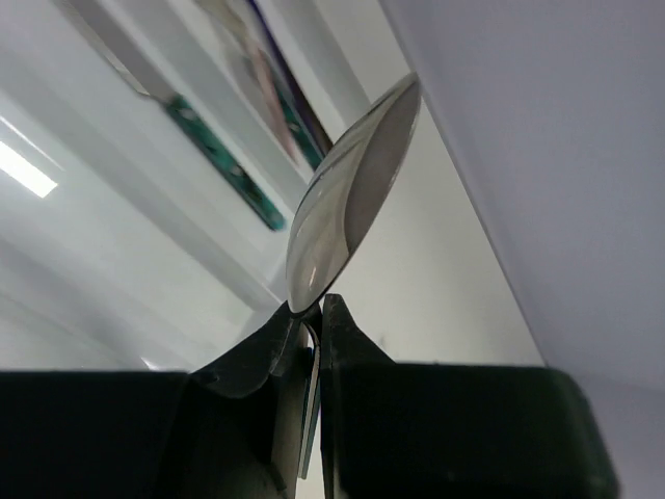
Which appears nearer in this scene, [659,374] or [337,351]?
[337,351]

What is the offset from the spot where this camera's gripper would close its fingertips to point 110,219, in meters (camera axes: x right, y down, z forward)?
(-0.114, -0.037, 0.072)

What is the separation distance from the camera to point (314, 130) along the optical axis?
323 mm

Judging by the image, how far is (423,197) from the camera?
18.47 inches

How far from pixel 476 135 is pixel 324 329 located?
0.47 metres

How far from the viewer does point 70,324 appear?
0.684 feet

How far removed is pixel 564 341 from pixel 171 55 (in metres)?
0.84

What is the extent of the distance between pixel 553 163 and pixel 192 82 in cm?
42.8

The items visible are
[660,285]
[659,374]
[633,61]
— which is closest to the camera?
[633,61]

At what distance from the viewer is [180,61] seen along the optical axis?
244 millimetres

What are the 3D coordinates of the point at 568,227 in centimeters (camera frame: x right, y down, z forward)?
(33.3, -4.0, 55.8)

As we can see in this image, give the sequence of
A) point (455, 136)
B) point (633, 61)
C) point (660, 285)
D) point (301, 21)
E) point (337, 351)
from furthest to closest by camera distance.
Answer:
point (660, 285) → point (455, 136) → point (633, 61) → point (301, 21) → point (337, 351)

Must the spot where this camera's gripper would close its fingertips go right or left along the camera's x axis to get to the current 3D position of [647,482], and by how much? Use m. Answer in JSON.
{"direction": "right", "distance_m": 0.029}

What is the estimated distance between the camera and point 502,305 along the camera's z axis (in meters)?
0.67

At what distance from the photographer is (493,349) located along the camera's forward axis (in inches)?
25.37

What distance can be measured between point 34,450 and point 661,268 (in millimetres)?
692

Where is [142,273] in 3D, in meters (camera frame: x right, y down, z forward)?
(-0.108, 0.010, 0.235)

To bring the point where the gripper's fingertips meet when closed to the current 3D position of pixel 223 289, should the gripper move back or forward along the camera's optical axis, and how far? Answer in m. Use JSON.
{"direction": "forward", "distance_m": 0.126}

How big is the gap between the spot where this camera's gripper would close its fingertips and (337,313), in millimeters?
30

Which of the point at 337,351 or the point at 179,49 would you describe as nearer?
the point at 337,351

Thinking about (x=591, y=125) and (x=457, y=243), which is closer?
(x=591, y=125)

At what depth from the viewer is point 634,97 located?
38.5 centimetres

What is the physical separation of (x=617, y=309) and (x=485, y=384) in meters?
0.77

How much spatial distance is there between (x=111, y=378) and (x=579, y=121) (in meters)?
0.51

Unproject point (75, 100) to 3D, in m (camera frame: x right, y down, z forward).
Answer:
(-0.129, -0.080, 0.205)

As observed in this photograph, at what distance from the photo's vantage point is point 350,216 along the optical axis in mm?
117

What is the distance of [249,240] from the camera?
11.37 inches
